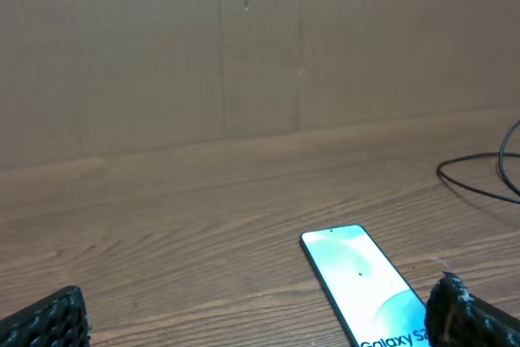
Input: Report the horizontal and vertical correction that brings the gripper in line with the phone.
A. right 0.113 metres and up 0.148 metres B. left 0.113 metres and up 0.148 metres C. left 0.113 metres and down 0.148 metres D. right 0.113 metres and down 0.148 metres
Output: D. right 0.113 metres and down 0.148 metres
Input: Robot self-check: advance 0.2 metres in gripper direction; still short of the phone?
A. Yes B. No
Output: B. No
